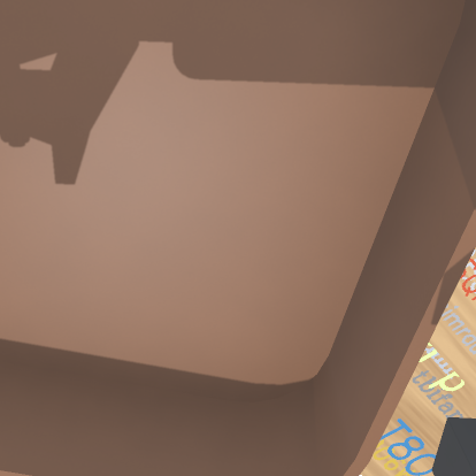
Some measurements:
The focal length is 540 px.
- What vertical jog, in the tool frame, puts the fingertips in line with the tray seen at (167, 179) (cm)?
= up 2.4
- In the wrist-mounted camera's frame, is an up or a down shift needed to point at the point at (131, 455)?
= down
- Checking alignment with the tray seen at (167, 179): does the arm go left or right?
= left
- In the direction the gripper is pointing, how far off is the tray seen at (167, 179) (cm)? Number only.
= 8.0
